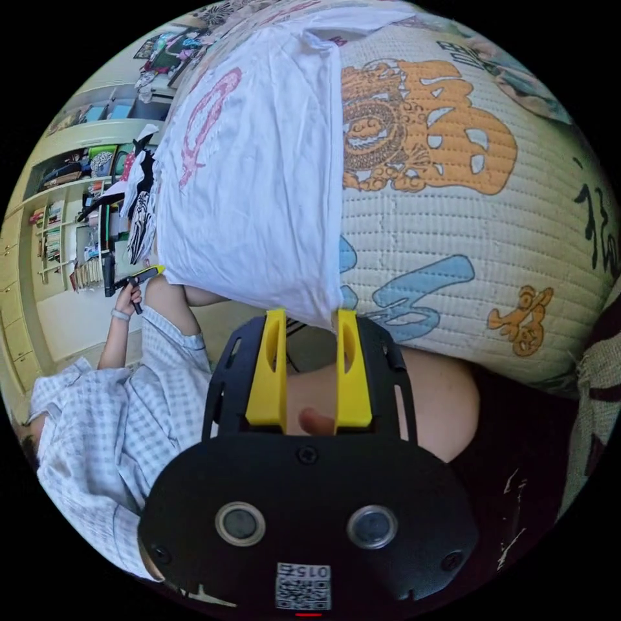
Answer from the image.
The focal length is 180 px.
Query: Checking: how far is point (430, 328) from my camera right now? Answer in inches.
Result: The camera is 4 inches from point (430, 328).
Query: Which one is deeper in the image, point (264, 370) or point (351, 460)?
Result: Point (264, 370), by depth.
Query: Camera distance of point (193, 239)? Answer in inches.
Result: Approximately 10 inches.
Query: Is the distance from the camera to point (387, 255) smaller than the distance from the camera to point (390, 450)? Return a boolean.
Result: false
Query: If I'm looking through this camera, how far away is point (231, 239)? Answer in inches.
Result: Roughly 8 inches from the viewpoint.
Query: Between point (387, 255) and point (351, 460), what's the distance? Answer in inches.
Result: About 4 inches apart.
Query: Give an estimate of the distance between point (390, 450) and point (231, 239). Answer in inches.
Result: 10 inches or so.
